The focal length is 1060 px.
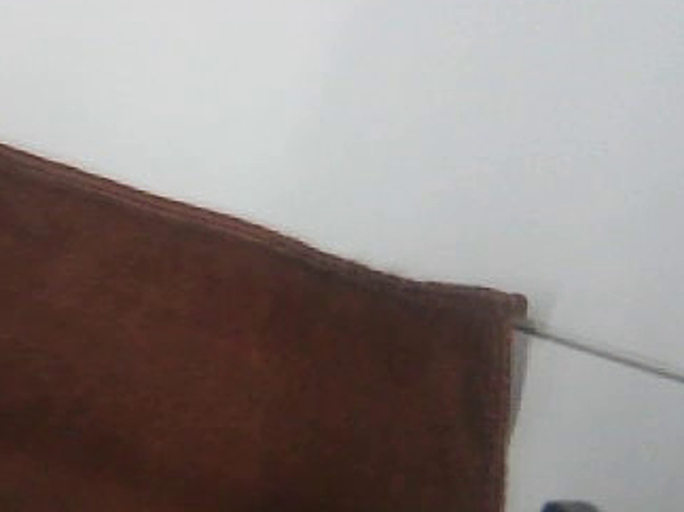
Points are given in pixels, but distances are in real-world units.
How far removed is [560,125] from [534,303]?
4.0 centimetres

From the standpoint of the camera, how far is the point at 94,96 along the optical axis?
232 millimetres

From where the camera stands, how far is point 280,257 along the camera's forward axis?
0.222 metres

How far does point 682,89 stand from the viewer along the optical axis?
0.747ft

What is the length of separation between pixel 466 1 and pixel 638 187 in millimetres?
57

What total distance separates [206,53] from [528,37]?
0.069 m

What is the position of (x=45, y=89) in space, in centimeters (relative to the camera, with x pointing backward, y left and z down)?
(-23.3, 6.6, -3.7)

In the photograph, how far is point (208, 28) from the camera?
0.238 metres

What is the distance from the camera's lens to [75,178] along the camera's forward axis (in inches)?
9.03

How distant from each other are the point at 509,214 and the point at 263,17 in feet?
0.235

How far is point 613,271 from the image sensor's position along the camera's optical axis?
208 mm

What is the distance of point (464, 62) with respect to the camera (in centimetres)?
23.1

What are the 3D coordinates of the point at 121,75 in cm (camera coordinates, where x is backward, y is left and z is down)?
(-23.3, 4.9, -4.0)

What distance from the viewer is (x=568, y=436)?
0.201 metres

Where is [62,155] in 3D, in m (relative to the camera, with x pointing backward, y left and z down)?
(-0.225, 0.060, -0.022)

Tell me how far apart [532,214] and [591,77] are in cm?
3.6

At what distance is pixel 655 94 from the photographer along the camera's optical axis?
0.227 metres

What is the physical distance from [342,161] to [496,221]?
0.033 m
